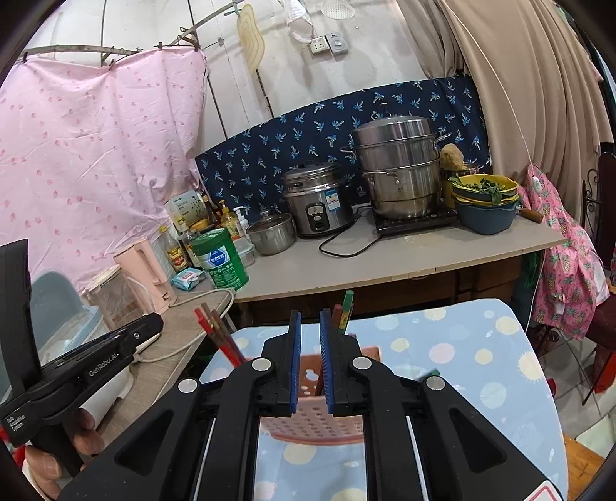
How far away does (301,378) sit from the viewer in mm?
291

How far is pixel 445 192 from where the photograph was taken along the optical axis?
30.00 inches

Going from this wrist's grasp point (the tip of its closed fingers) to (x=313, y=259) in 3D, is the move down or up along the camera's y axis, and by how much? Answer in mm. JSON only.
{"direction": "up", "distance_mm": 33}

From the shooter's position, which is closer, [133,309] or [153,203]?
[133,309]

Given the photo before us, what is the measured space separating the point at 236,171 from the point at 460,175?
3.324 feet

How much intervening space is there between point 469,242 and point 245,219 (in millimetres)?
1092

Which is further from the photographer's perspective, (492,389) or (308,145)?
(308,145)

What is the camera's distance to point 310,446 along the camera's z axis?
0.895 feet

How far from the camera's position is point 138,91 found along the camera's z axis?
0.656 metres

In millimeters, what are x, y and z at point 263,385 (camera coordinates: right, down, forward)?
(-15, 42, 71)

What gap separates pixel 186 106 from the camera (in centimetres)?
91.0

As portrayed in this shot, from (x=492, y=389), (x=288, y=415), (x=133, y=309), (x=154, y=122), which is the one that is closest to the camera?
(x=288, y=415)

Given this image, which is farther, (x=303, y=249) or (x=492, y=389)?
(x=303, y=249)

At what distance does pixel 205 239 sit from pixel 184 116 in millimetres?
776

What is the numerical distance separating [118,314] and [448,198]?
47.78 inches

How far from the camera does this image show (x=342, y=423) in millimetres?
237

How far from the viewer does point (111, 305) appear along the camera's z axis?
542 mm

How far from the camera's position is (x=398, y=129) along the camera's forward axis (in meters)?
0.579

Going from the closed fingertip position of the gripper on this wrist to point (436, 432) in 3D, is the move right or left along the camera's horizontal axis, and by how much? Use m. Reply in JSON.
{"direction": "right", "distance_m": 0.032}

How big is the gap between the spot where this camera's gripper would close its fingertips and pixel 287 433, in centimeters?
26.4

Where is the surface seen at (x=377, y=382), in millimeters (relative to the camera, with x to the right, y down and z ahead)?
(21, 39, 66)

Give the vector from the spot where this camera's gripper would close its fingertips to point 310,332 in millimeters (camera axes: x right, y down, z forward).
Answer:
(0, 127, 382)

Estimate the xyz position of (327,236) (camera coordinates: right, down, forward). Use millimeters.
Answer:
(68, -83, 891)

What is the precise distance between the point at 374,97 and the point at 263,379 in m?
1.091

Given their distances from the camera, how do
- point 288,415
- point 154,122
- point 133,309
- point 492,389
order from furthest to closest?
point 154,122
point 133,309
point 492,389
point 288,415

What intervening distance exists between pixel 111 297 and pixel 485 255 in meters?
1.063

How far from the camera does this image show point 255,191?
3.840 feet
